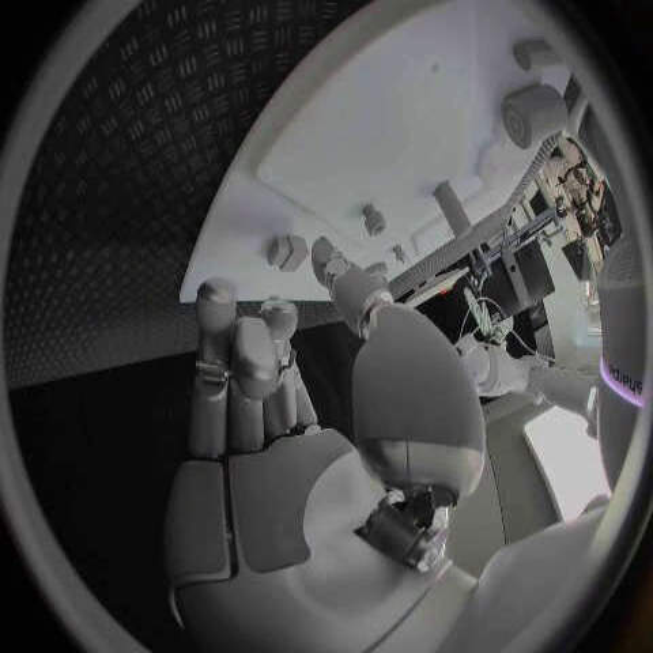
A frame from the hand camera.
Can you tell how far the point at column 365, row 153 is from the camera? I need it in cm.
approx. 7.1 centimeters

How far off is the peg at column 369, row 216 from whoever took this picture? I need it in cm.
approx. 10.6 centimeters

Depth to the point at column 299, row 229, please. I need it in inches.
approx. 4.9 inches

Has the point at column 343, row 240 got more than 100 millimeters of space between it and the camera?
yes

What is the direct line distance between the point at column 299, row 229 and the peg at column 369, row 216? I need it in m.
approx. 0.049 meters

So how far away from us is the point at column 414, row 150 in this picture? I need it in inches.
approx. 3.0 inches

